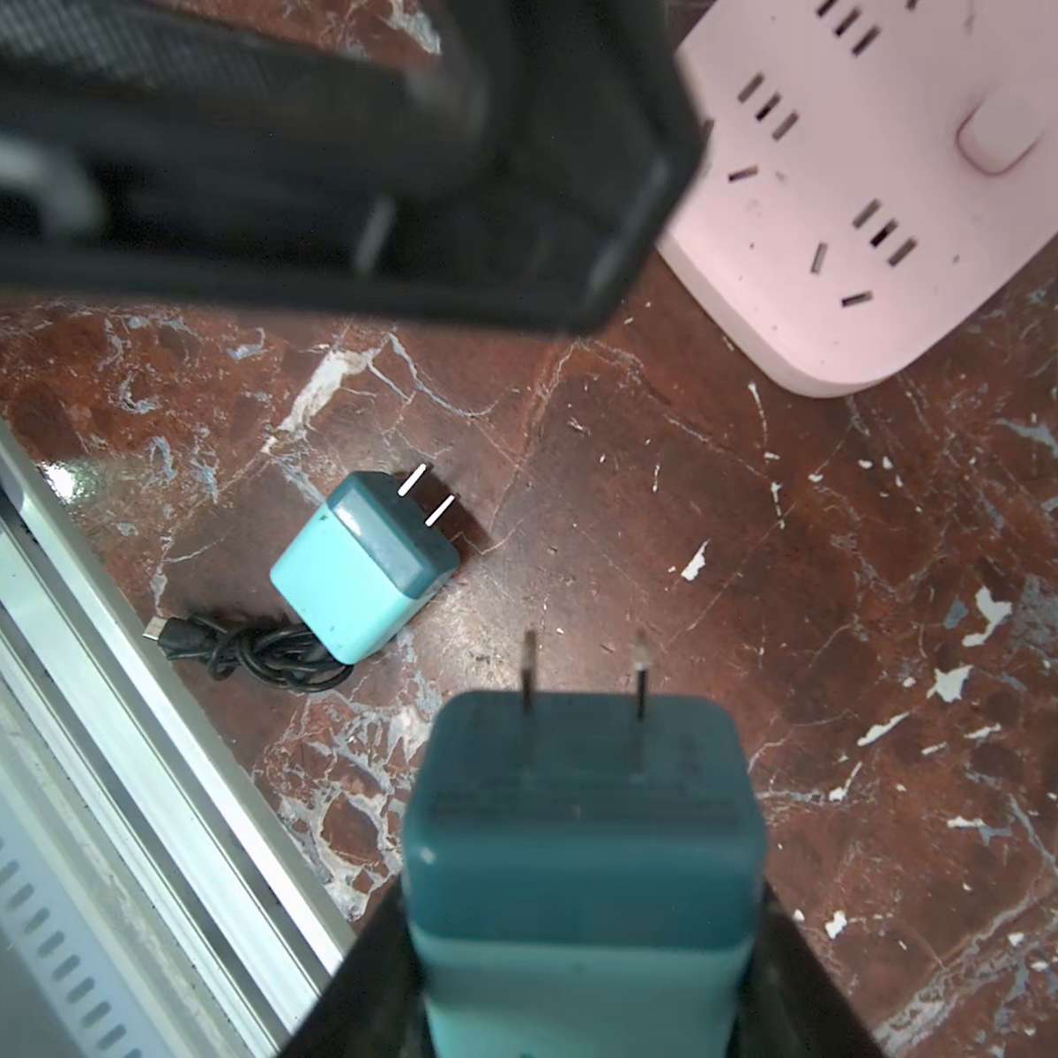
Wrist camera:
Is the teal plastic plug block at column 367, row 563's width bigger than 0.9 inches? Answer: Yes
